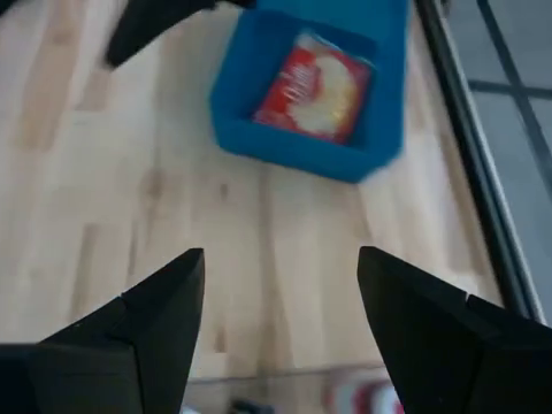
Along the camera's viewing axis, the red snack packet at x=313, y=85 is 42.5 cm out.
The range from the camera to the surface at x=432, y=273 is 38.1 cm.
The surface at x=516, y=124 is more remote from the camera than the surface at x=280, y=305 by 137.3 cm.
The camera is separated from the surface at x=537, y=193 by 157.1 cm.
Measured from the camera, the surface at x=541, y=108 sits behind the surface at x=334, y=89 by 135.1 cm.
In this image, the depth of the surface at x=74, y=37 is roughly 42.0 cm.
